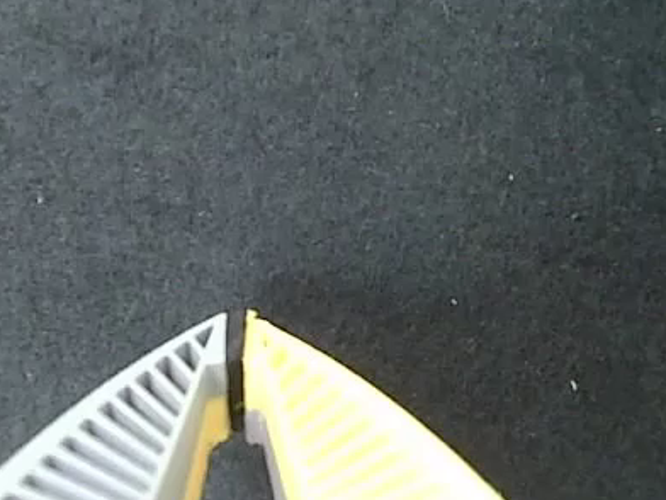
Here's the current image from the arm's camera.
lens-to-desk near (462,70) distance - 145 millimetres.
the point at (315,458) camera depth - 98 millimetres.
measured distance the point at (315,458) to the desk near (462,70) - 80 millimetres.
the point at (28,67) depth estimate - 141 millimetres.
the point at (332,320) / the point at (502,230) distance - 35 millimetres.
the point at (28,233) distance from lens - 141 millimetres.
